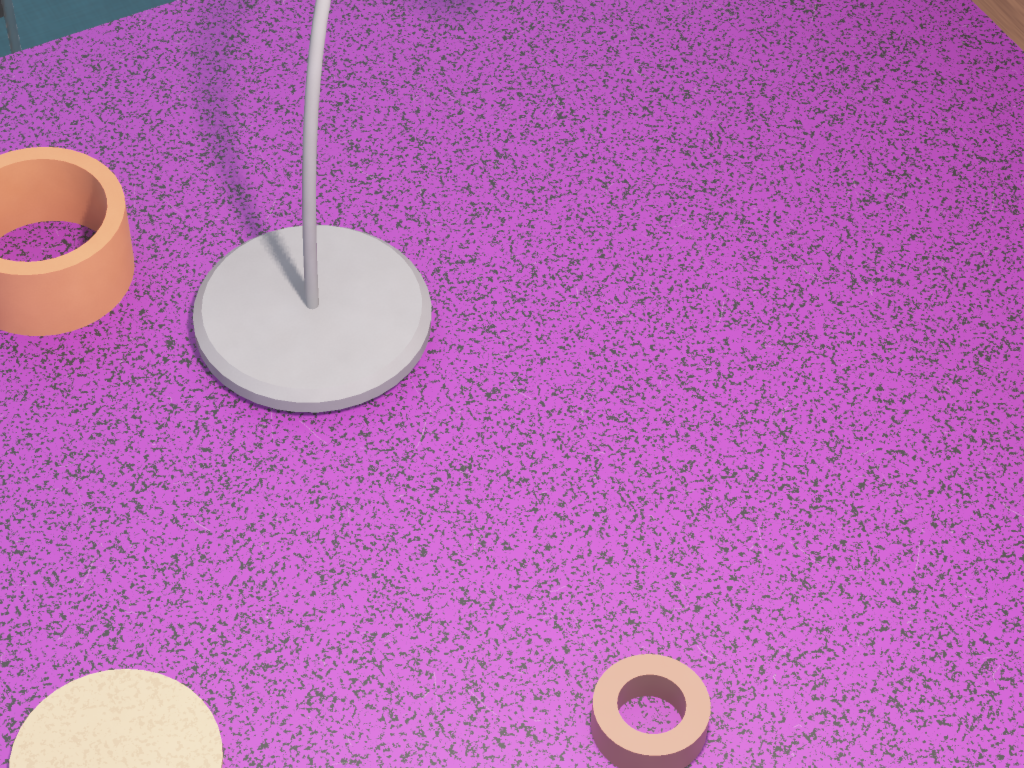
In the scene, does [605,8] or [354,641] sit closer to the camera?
[354,641]

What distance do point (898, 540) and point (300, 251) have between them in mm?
355

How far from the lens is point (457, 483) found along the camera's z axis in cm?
112.8

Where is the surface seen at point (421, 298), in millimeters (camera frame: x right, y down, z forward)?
(-48, -46, 1184)

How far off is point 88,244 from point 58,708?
0.258 meters

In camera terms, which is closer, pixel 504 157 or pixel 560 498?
pixel 560 498

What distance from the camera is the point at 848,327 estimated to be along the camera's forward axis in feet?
3.946

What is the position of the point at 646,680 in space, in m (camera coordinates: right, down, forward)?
(0.063, 0.139, 1.040)

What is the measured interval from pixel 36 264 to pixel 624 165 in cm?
34.2

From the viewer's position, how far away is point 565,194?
4.140 feet

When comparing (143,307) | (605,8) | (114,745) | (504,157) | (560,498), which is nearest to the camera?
(114,745)

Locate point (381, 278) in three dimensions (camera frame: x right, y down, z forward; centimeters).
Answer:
(-7.0, -5.7, 119.3)

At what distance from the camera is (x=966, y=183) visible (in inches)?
50.23

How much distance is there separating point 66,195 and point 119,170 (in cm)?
5.2

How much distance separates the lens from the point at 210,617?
1073 millimetres

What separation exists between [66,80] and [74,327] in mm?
197

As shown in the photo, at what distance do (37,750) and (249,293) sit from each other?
0.283 metres

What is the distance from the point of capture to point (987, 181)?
4.191ft

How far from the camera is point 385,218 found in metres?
1.246

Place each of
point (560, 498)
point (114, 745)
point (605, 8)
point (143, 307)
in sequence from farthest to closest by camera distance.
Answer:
point (605, 8) → point (143, 307) → point (560, 498) → point (114, 745)

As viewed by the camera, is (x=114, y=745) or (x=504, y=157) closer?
(x=114, y=745)

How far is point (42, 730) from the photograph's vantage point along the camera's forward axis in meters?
1.026

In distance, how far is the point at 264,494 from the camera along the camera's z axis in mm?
1121
